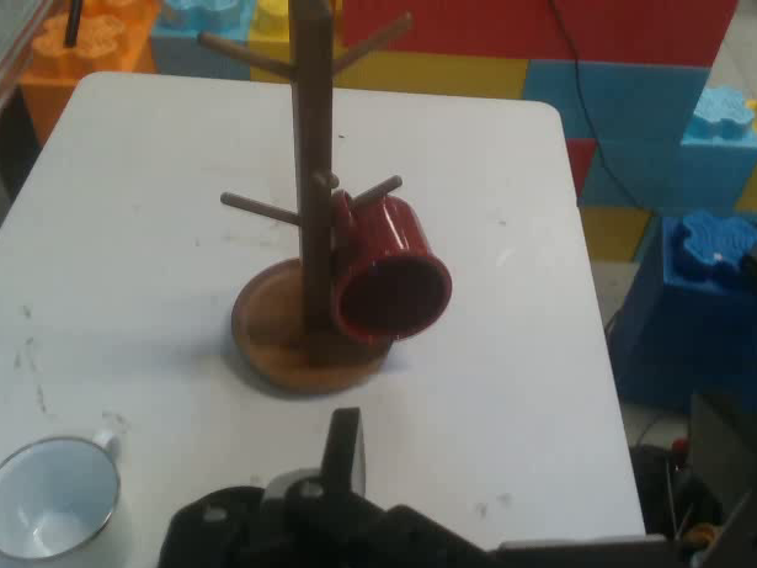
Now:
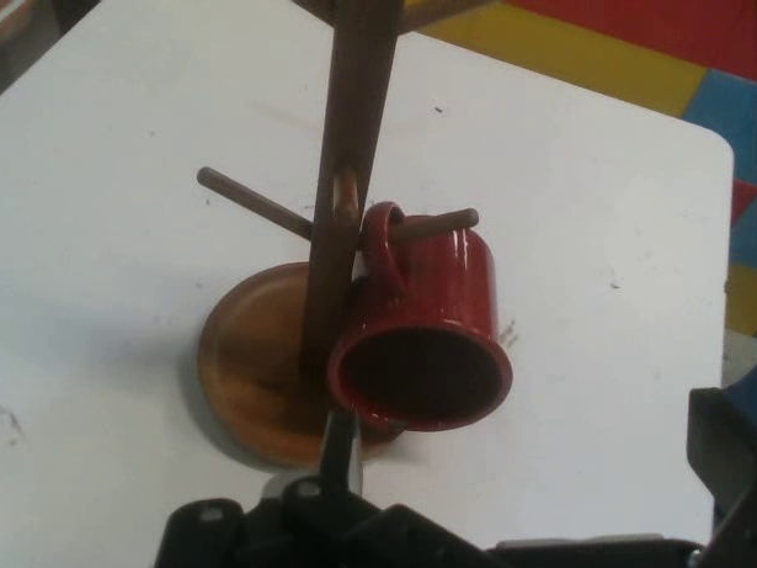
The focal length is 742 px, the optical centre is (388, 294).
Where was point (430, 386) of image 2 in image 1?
[399, 311]
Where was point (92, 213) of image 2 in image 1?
[118, 271]
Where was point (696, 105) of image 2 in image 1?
[528, 87]
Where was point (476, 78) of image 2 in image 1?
[362, 107]
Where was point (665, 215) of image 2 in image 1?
[523, 167]
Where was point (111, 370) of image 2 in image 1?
[174, 367]
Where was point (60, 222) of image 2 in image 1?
[97, 282]
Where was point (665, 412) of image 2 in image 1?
[559, 293]
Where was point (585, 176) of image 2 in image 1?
[461, 156]
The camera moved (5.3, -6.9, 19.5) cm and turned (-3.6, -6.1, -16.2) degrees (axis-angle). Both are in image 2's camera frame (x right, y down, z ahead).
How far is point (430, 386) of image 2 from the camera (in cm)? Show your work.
Same point in image 1: (399, 311)
Lens distortion: small
Corrected for the turn = (399, 311) rotated by (3.6, 6.1, 16.2) degrees = (479, 278)
Disparity in y = 278 − 386 = -108 px
Pixels from centre = 278 − 294 = -16 px
Depth = (focal length × move down − pixels from centre × move ahead) ÷ disparity = (742 × (-6.9) − (-16) × 19.5) ÷ (-108) = (-5119.8 − (-312)) ÷ (-108) = -4807.8 ÷ (-108) = 44.5 cm
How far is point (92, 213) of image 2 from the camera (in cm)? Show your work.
Same point in image 1: (118, 271)
Lens distortion: small
Corrected for the turn = (118, 271) rotated by (3.6, 6.1, 16.2) degrees = (225, 164)
Disparity in x = 225 − 92 = 133 px
Pixels from centre = 225 − 388 = -163 px
Depth = (focal length × move right − pixels from centre × move ahead) ÷ disparity = (742 × 5.3 − (-163) × 19.5) ÷ 133 = (3932.6 − (-3178.5)) ÷ 133 = 7111.1 ÷ 133 = 53.5 cm
